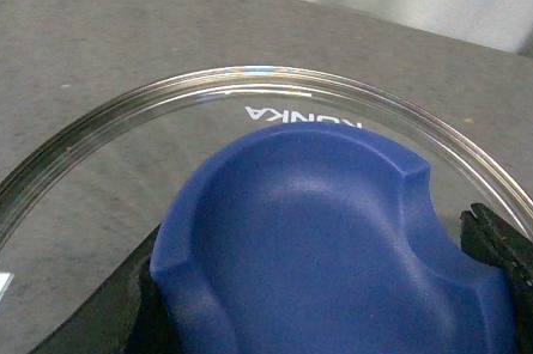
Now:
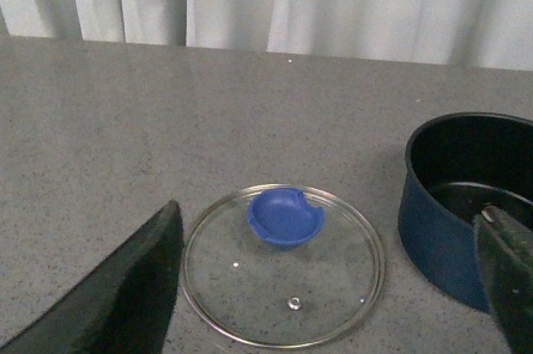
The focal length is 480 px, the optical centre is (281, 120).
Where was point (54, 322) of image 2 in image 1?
on the gripper
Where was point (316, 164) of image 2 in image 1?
hidden
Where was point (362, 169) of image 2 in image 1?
hidden
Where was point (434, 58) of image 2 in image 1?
[500, 41]
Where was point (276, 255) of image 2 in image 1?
out of view
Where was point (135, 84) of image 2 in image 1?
[43, 15]
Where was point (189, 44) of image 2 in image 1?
out of view
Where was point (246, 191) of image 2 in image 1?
hidden
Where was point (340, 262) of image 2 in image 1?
out of view
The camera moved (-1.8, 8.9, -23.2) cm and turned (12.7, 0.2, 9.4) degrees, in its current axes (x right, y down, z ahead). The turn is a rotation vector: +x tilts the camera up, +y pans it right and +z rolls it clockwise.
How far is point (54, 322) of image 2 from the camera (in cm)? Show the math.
In image 1: it moves with the camera, so can't triangulate
Depth ≈ 6.6 cm
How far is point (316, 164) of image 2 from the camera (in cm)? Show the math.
In image 1: hidden, so can't triangulate
Depth ≈ 51.5 cm
